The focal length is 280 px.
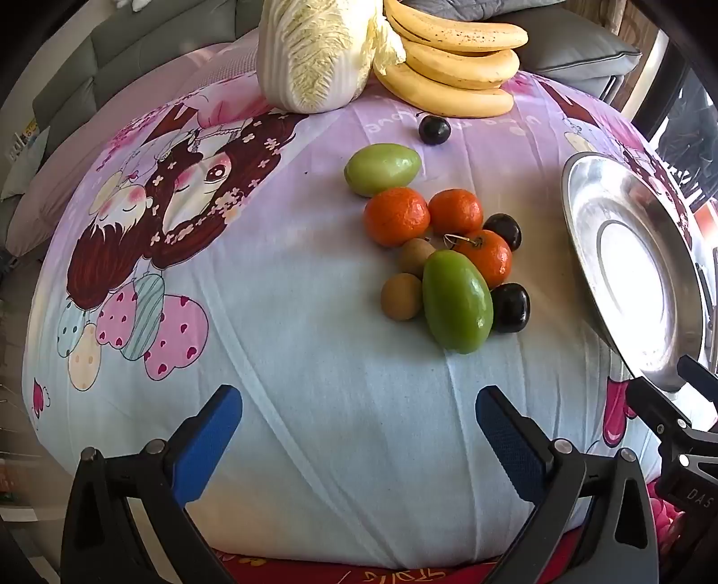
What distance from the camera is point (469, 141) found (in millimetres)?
204

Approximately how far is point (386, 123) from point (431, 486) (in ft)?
0.93

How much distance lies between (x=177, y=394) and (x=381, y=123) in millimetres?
278

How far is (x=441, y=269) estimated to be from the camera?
12.8 centimetres

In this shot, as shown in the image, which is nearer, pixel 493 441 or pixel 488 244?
pixel 493 441

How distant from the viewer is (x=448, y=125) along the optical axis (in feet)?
0.63

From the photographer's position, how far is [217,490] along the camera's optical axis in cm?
12.9

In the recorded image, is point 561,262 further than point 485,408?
Yes

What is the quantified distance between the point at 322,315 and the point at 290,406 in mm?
57

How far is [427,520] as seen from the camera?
0.390ft

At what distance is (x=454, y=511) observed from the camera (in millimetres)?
119

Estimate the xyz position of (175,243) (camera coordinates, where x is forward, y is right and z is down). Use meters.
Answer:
(0.193, -0.156, -0.056)

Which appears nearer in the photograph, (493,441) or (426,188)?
(493,441)

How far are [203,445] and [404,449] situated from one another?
10.3cm

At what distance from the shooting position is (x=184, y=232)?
195mm

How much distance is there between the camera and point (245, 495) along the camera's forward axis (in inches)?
5.07

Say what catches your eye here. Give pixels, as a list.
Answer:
- napa cabbage (314, 54)
- bananas (453, 59)

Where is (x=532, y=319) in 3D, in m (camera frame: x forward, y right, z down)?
(0.151, 0.112, 0.007)
